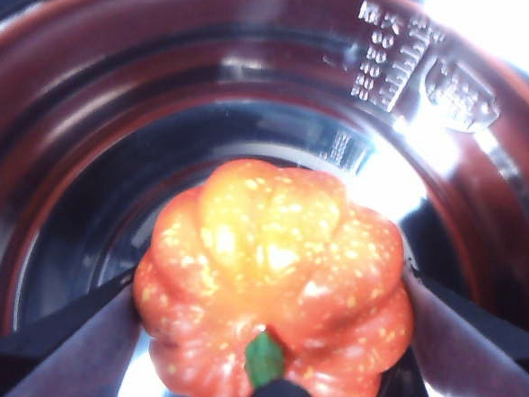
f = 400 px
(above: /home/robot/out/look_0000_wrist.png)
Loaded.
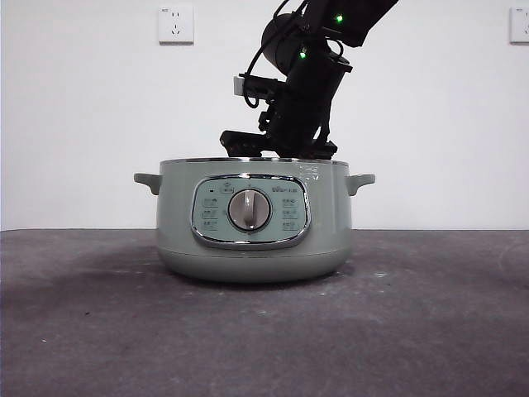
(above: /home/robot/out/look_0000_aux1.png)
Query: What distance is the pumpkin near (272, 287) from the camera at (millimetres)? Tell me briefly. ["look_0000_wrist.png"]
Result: 97 millimeters, roughly.
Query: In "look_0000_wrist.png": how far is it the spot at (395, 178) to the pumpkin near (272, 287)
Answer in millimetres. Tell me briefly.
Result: My estimate is 85 millimeters.
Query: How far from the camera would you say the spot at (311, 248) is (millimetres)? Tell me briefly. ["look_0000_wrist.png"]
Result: I'd estimate 99 millimeters.
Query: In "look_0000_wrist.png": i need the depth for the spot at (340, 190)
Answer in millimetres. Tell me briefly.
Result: 115 millimeters.
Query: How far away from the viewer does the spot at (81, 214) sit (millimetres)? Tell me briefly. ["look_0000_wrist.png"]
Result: About 166 millimeters from the camera.
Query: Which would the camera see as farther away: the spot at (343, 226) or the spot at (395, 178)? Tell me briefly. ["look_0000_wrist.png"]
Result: Probably the spot at (395, 178).
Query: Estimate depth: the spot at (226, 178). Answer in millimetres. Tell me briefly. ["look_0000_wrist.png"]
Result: Estimated at 109 millimeters.
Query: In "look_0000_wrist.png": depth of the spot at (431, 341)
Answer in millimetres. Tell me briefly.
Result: It's 113 millimeters away.
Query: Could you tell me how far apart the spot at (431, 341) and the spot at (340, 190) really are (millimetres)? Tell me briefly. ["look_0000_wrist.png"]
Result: Roughly 49 millimeters.
